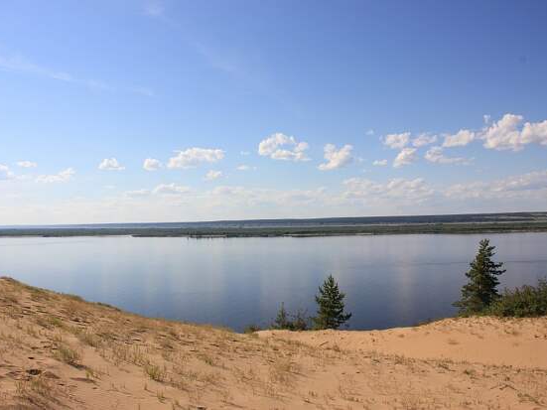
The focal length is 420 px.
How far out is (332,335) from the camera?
21414 mm

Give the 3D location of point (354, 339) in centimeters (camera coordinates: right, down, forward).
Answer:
(396, 653, 2031)

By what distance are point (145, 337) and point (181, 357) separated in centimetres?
259

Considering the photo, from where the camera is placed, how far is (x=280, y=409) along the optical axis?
306 inches

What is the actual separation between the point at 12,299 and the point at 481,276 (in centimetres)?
3372

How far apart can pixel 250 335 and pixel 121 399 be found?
13.0 m

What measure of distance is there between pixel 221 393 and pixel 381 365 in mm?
6260

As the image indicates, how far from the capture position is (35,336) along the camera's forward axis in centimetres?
960

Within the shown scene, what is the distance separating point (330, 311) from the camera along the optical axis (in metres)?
33.2

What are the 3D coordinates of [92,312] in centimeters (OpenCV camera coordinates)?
(-686, 408, 1567)

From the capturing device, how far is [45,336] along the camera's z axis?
32.3ft

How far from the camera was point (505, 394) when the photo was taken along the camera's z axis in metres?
9.94

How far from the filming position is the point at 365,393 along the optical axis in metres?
9.48

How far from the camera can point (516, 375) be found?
39.6ft

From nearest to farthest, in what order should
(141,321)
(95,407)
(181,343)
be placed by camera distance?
(95,407)
(181,343)
(141,321)

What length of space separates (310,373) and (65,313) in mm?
8550

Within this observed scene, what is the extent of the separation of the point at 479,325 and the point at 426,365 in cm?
787

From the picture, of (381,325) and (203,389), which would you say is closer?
(203,389)

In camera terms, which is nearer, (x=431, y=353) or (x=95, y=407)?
(x=95, y=407)

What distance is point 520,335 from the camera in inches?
689

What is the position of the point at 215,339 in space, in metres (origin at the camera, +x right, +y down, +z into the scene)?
(-2.06, 4.80, 14.85)

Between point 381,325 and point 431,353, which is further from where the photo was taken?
point 381,325

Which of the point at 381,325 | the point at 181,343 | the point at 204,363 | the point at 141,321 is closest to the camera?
the point at 204,363
